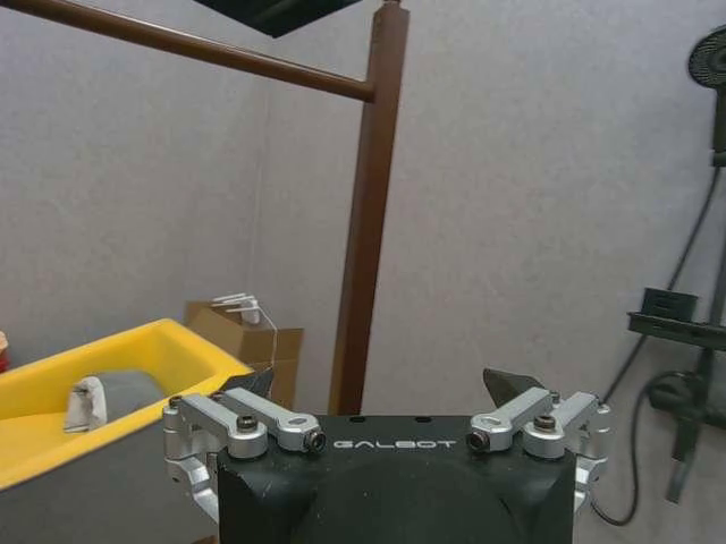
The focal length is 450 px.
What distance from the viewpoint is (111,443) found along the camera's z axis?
117.8 centimetres

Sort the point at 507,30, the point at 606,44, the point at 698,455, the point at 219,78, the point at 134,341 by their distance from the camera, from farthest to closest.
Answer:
the point at 219,78
the point at 134,341
the point at 507,30
the point at 606,44
the point at 698,455

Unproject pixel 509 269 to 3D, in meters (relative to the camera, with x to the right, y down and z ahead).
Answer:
(0.440, -0.018, 1.284)

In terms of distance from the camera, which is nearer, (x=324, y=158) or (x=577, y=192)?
(x=577, y=192)

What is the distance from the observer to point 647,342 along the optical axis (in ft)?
3.315

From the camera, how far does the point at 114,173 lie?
75.09 inches

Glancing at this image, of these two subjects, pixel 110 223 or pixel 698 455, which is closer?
pixel 698 455

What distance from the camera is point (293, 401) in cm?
204.5

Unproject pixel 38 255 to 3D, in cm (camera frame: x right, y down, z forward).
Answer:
(-129.1, -8.1, 178.0)

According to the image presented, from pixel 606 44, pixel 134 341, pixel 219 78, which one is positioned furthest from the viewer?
pixel 219 78

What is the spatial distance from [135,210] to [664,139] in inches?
77.10

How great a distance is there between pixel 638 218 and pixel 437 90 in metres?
0.782

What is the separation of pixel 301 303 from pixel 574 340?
1.217 meters

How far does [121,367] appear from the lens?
1.780 meters

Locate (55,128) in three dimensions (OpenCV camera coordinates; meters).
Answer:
(-1.203, -0.585, 1.751)

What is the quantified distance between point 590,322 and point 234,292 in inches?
69.10

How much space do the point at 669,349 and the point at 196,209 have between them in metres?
1.950

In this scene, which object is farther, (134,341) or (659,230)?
(134,341)

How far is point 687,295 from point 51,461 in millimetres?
1504

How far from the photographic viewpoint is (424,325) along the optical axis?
150.3cm

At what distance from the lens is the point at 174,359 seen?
1.711m

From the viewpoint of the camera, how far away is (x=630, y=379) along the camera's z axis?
104.2 centimetres

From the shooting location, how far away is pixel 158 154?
200.9cm
